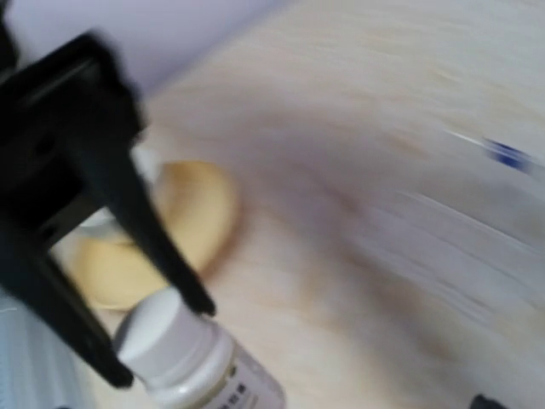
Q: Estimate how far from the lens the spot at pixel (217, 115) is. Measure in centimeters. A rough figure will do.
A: 61 cm
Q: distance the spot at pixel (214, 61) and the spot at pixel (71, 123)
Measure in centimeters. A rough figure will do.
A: 69 cm
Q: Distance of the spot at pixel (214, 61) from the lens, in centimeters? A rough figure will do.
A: 76 cm
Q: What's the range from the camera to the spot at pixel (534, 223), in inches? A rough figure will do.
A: 12 in
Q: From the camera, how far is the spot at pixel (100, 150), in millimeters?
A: 122 mm
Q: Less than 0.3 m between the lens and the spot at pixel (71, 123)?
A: yes
